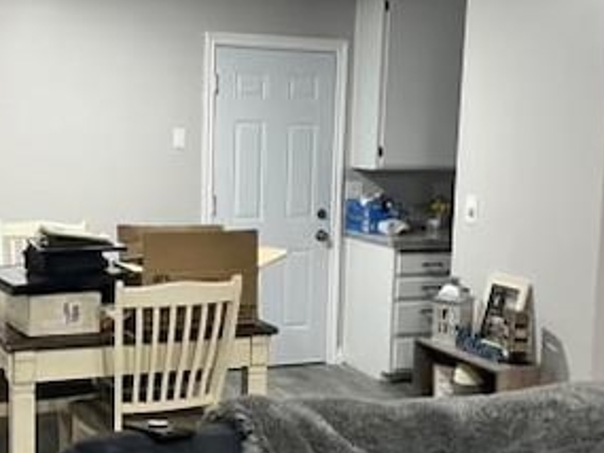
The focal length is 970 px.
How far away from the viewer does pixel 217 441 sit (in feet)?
6.23

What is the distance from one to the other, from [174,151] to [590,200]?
2609 mm

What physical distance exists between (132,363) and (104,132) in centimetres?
235

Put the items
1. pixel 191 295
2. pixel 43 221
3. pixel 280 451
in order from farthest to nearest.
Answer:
pixel 43 221 > pixel 191 295 > pixel 280 451

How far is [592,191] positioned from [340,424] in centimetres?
192

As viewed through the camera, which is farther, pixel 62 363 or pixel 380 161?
pixel 380 161

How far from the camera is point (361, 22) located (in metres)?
5.77

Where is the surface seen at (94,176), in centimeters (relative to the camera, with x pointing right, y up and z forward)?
(-114, 27, 528)

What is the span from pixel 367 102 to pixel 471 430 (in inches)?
149

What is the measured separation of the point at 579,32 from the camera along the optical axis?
3617mm

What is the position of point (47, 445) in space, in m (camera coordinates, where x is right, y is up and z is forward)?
(-1.11, -0.96, 4.18)

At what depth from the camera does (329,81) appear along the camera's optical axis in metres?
5.85

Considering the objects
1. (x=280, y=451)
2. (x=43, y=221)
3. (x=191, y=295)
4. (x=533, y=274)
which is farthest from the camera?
(x=43, y=221)

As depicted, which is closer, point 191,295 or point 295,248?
point 191,295

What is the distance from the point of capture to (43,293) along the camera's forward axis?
322 centimetres

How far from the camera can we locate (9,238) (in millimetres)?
4709

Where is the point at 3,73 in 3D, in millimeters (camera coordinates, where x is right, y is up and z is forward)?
(-1569, 806, 5027)

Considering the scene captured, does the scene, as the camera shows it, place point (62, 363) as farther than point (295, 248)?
No

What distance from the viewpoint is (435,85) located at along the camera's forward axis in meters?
5.67

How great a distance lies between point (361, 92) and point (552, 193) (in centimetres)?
220

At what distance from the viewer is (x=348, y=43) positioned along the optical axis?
231 inches

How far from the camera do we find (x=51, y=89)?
16.9 ft

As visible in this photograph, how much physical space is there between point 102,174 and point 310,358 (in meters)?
1.72
